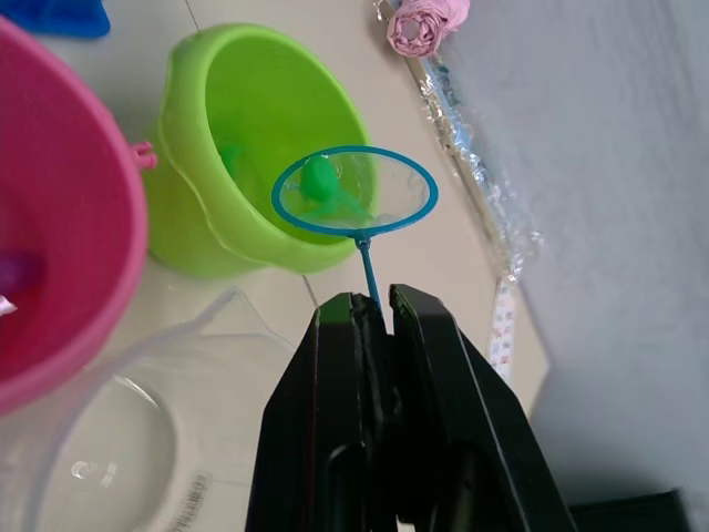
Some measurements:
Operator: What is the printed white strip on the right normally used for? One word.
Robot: Measuring
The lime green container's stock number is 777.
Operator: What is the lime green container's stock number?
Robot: The lime green container's stock number is 777.
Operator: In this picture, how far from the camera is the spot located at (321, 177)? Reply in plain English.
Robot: About 7.5 inches from the camera.
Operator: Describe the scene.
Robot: A black gripper holds a small blue-rimmed net by its handle, with a green item in or behind the mesh. Around it on a pale surface are a lime green container, a pink container and a clear one. A rolled pink item and some shiny clear plastic lie near the edge of the surface, with a grey area beyond.
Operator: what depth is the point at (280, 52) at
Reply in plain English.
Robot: Its depth is about 8.4 inches.
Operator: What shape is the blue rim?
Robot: An oval ring.
